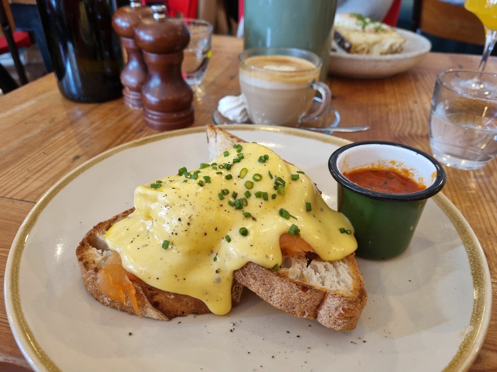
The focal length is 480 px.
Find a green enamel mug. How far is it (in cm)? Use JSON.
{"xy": [383, 208], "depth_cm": 28.9}
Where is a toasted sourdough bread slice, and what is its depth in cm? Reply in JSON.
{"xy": [302, 274], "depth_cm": 27.7}
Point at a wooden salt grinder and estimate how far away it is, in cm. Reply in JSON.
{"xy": [164, 71], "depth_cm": 40.7}
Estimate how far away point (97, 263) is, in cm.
27.9
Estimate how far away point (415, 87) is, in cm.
53.4
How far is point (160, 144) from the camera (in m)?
0.39
